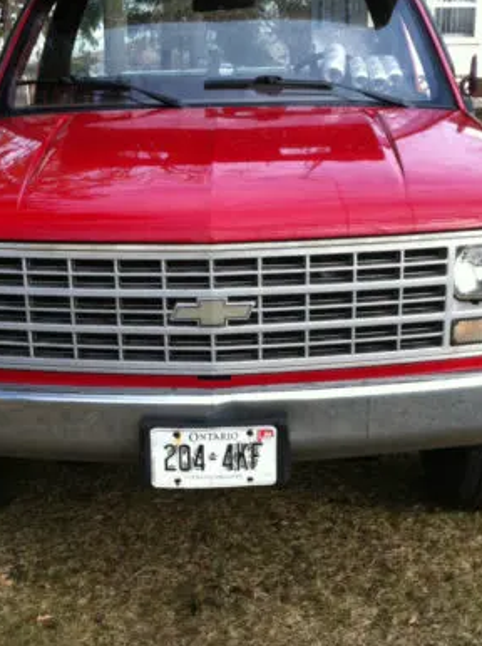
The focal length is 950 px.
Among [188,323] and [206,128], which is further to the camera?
[206,128]

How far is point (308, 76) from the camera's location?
367 centimetres

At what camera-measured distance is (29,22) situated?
3982mm

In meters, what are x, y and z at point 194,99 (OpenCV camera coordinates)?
(-0.17, -0.81, 3.48)

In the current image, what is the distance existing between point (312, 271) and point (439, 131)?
0.89 meters

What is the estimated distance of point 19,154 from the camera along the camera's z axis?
9.82ft

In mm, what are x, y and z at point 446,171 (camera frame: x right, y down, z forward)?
(584, -432, 2740)

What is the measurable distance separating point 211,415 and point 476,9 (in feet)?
61.3

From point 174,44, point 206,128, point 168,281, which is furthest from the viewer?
point 174,44

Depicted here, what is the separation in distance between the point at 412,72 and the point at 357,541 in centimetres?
178

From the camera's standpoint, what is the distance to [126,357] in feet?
8.59

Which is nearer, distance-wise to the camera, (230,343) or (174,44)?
(230,343)

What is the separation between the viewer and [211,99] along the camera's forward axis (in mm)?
3475

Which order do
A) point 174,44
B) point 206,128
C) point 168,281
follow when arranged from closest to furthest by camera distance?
1. point 168,281
2. point 206,128
3. point 174,44

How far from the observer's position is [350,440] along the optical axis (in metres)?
2.66

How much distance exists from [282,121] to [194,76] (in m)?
0.65

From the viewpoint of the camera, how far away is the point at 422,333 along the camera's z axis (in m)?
2.66

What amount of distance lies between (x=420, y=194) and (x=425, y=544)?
1.28m

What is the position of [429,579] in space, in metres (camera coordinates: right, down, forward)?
(0.60, 0.82, 3.03)

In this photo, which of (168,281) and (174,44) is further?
(174,44)

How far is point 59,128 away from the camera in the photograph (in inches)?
129

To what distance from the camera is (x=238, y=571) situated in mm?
3114

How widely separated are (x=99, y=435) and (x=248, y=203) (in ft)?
2.51
